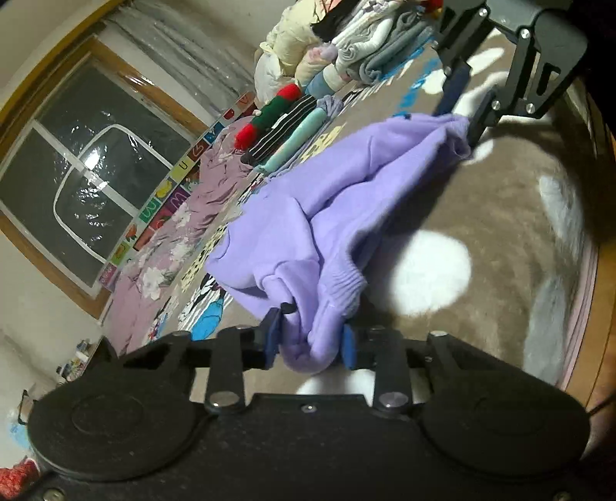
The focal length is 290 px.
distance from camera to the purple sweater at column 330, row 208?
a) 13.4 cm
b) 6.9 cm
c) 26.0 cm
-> c
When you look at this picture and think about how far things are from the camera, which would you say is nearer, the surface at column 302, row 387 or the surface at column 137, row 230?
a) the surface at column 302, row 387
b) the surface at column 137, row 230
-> a
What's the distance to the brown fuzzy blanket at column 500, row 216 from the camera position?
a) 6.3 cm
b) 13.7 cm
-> b
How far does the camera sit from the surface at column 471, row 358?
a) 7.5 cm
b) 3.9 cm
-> a
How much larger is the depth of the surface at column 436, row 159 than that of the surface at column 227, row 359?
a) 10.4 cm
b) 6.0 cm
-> a
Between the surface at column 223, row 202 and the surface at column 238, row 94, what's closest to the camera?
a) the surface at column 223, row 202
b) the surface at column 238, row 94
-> a
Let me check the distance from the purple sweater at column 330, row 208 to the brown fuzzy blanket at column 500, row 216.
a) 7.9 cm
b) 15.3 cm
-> b
